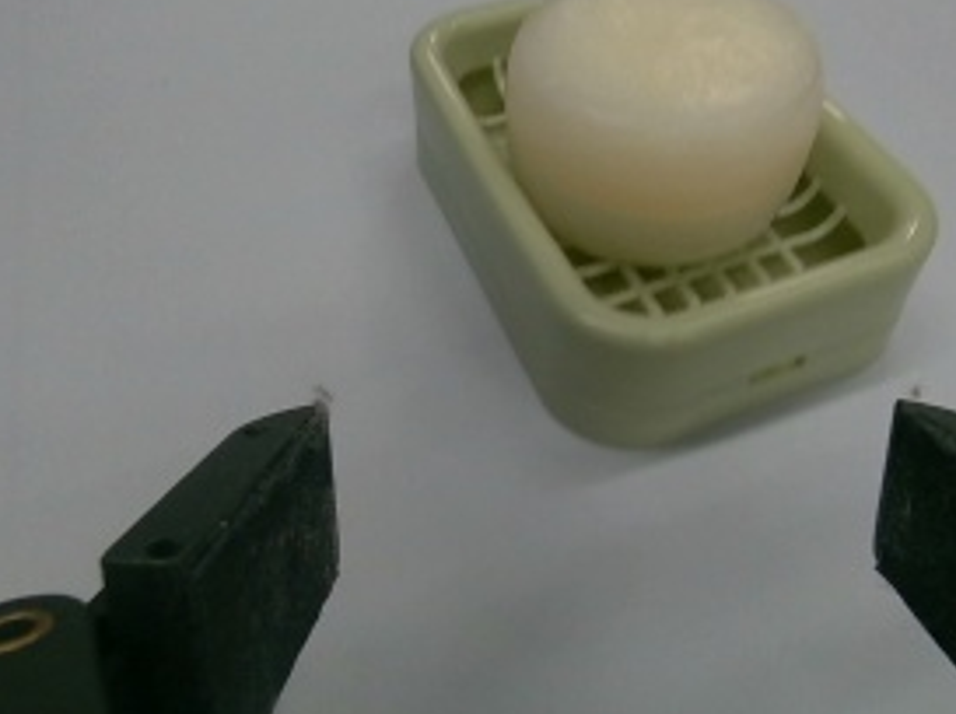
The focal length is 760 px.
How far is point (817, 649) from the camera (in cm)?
13.4
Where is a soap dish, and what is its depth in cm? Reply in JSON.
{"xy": [660, 348], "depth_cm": 13.8}
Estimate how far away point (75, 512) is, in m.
0.150
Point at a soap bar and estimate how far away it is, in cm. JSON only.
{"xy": [667, 75], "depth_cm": 14.7}
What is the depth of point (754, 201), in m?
0.151
